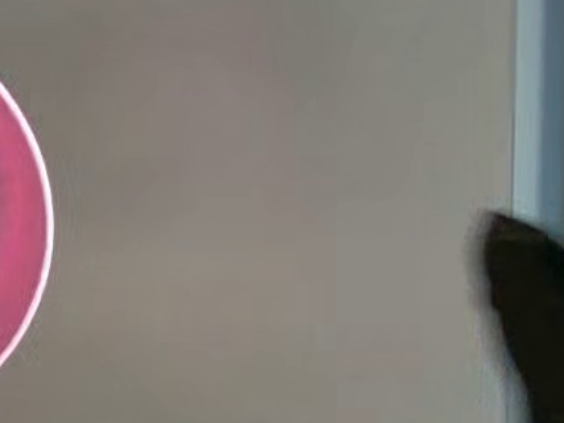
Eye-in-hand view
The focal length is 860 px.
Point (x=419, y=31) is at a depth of 30.5 cm.
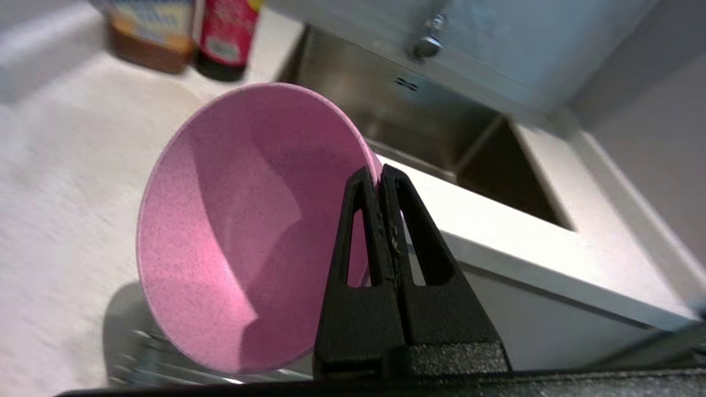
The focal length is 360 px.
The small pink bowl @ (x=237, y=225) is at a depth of 19.7 cm.
